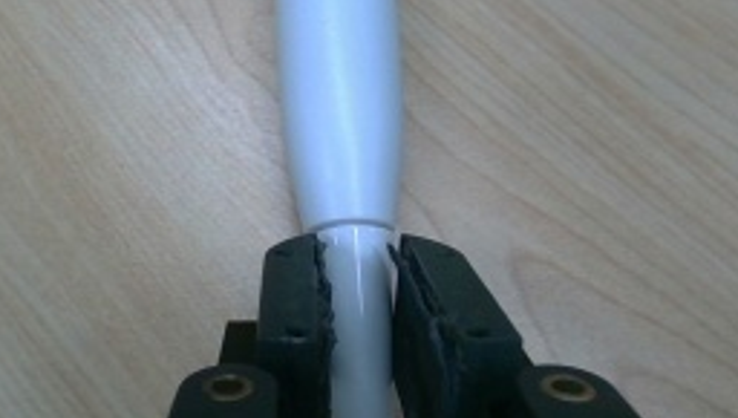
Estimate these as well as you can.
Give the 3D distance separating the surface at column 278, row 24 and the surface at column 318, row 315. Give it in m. 0.078 metres
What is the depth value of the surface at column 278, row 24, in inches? 5.3 inches
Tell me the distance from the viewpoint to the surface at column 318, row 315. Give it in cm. 7.8 centimetres
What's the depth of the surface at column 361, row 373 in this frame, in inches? 3.6 inches
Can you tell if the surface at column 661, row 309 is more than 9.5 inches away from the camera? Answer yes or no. no
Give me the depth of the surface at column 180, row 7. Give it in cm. 14.2 centimetres
